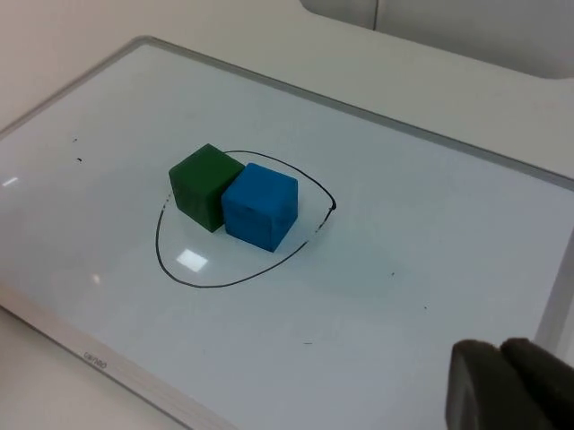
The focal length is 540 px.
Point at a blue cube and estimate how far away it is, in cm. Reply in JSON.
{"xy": [261, 204], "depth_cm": 45.5}
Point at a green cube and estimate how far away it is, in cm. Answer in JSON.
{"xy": [204, 185], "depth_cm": 47.1}
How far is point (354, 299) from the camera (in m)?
0.454
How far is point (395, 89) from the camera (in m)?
0.665
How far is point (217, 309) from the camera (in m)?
0.446
